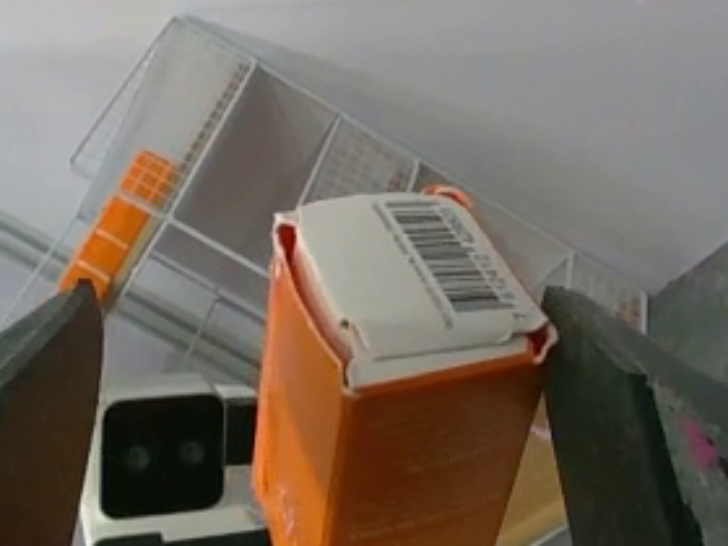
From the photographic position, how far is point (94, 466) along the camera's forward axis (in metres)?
0.33

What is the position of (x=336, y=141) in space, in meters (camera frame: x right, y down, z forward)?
(-0.023, -0.111, 0.850)

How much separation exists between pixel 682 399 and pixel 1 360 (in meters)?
0.07

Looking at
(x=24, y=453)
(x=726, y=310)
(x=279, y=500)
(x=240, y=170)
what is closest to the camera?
(x=24, y=453)

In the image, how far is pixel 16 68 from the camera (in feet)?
2.99

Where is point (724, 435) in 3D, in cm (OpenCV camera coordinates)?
(3.2, 1.4, 9.3)

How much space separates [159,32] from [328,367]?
74.7 cm

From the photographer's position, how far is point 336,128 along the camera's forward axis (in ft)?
2.79

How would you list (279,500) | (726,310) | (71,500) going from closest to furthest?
(71,500) < (279,500) < (726,310)

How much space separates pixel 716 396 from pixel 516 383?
0.119 feet

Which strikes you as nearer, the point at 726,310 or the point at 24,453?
the point at 24,453

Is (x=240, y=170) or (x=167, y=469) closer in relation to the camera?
(x=167, y=469)

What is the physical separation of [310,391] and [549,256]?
791mm

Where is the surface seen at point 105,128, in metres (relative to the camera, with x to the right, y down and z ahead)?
(-0.232, -0.129, 0.894)

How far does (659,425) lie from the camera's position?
0.332ft

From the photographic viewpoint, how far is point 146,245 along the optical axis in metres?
0.73

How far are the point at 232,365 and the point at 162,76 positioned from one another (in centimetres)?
37.9

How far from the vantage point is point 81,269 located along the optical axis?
764 mm

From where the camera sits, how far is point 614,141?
801 mm

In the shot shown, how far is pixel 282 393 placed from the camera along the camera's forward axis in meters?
0.16

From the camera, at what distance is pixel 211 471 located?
1.142 feet

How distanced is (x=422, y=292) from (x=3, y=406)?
0.06 meters

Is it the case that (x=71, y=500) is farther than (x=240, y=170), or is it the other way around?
(x=240, y=170)
